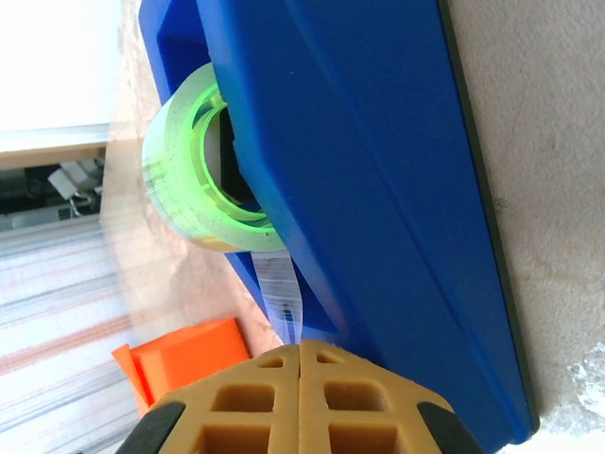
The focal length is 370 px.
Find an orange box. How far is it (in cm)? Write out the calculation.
Position in the image: (189, 359)
Edges: (130, 381), (241, 330)
Apparent size = √((241 − 130)² + (381 − 330)²) = 122 px
True size ≈ 8.2 cm
Depth = focal length × true size ÷ apparent size = 370 × 8.2 ÷ 122 = 24.9 cm
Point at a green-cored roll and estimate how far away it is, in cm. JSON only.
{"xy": [189, 180], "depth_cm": 7.7}
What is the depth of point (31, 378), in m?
0.754
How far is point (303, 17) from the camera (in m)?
0.075
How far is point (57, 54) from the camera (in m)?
0.466
